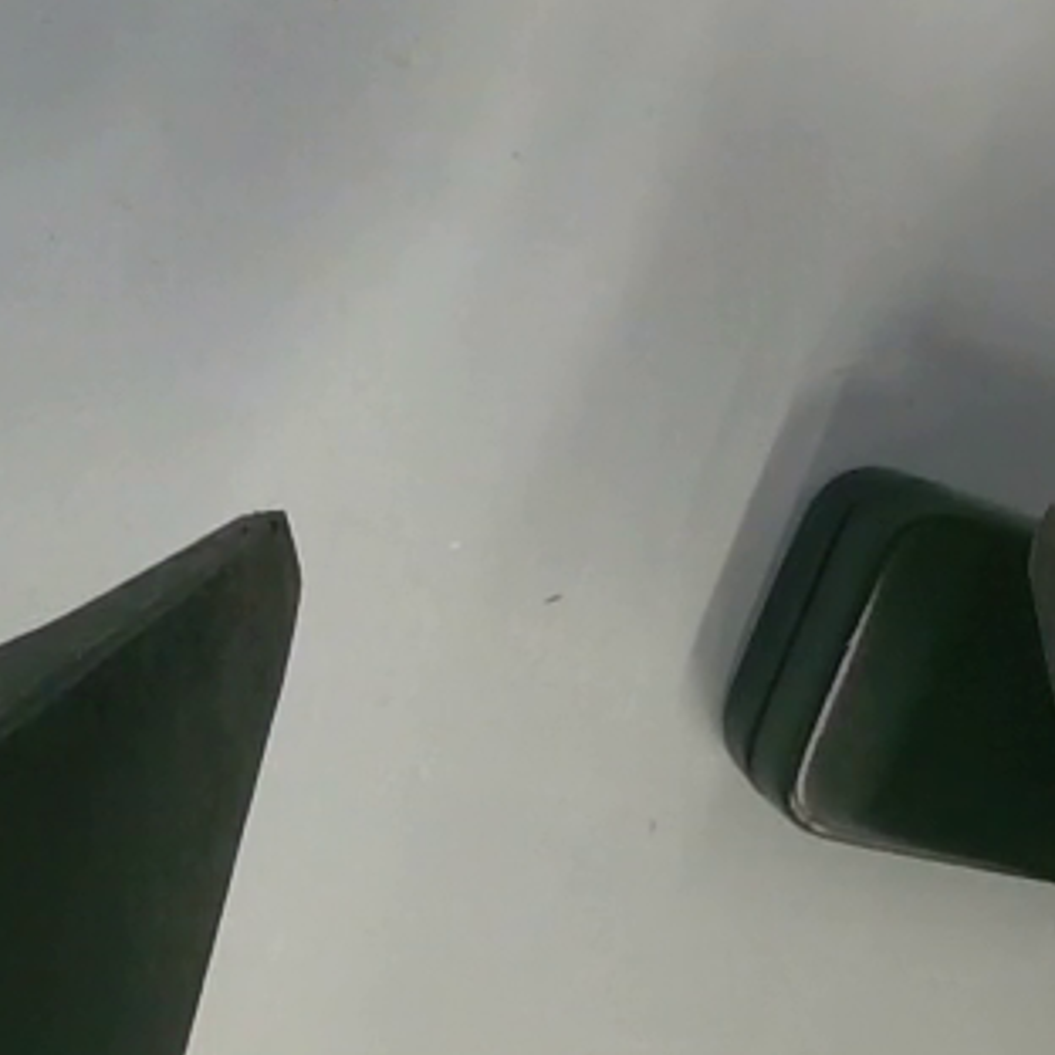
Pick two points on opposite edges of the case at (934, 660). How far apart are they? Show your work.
Actual span ≈ 7.1 cm
Edge pixels: (898, 854), (966, 495)
Apparent span = √((966 − 898)² + (854 − 495)²) = 365 px
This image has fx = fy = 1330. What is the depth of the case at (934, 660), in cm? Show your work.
Distance from the camera = focal length × actual span / apparent span = 1330 × 7.1 / 365 = 25.9 cm
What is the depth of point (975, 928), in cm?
30.5
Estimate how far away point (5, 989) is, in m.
0.085
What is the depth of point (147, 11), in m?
0.196
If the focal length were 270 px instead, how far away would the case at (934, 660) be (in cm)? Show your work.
Distance from the camera = focal length × actual span / apparent span = 270 × 7.1 / 365 = 5.3 cm
